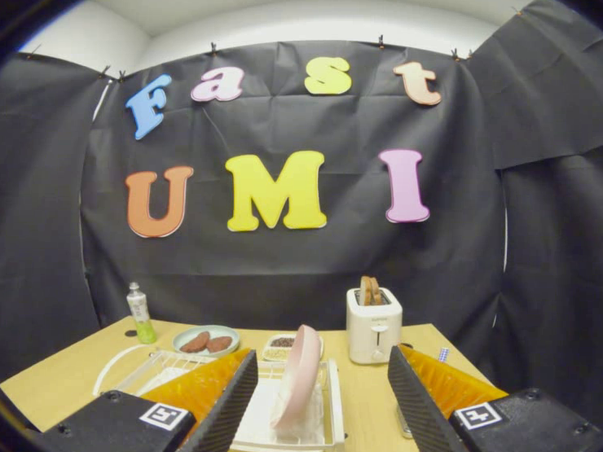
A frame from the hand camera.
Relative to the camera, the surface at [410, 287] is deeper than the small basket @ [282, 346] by 0.223m.
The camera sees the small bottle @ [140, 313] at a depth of 0.622m.
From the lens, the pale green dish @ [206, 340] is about 0.651m away.
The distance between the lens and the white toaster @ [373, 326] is 0.519m.
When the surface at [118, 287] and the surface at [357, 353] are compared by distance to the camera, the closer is the surface at [357, 353].
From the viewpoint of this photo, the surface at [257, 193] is 0.893m away.
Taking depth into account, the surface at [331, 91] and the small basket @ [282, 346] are 1.023m apart.
